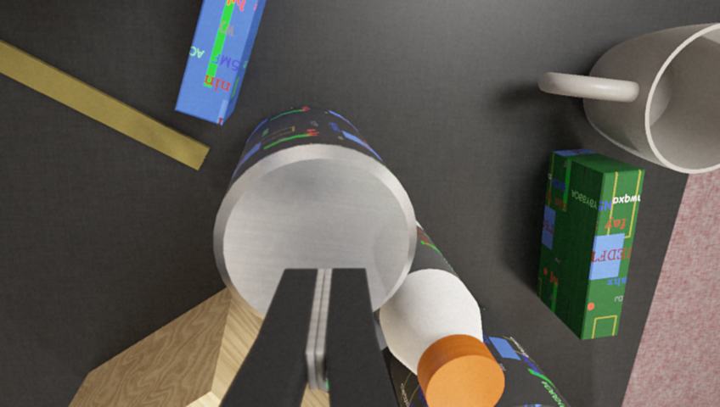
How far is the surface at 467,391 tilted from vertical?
~90°
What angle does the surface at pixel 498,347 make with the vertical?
~1°
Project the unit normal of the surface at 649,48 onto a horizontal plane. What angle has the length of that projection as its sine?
~87°
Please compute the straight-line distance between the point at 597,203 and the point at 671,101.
~9.8 cm
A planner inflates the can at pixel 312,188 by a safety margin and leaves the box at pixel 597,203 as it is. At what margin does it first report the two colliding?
~11.4 cm
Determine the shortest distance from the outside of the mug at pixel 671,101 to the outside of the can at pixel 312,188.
~9.3 cm
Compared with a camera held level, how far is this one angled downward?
~69°
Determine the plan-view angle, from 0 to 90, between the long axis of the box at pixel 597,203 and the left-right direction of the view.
~87°
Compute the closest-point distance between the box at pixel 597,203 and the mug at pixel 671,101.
~0.6 cm
